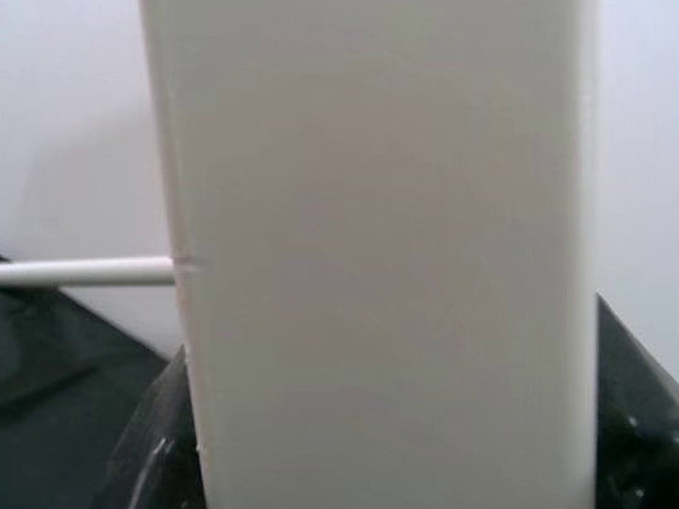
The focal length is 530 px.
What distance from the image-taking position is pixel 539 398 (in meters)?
0.059

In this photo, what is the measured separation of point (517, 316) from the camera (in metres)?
0.058

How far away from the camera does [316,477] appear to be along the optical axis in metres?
0.062

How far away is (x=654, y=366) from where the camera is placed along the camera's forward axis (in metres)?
0.066

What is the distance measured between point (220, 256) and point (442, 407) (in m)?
0.030

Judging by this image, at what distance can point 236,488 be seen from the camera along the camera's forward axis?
63mm

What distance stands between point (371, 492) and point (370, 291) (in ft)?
0.077

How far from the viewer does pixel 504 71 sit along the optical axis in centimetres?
5.5

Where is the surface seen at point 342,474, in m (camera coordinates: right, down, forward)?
(0.000, 0.025, 0.062)

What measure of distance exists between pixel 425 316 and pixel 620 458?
2.8 cm

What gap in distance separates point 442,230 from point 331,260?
13 millimetres

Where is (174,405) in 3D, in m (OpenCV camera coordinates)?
(-0.021, 0.019, 0.067)

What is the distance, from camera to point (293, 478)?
62 millimetres

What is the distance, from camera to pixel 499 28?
55 mm

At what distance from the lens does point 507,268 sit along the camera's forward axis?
0.188ft

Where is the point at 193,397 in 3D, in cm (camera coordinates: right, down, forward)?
(-1.7, 1.7, 6.3)
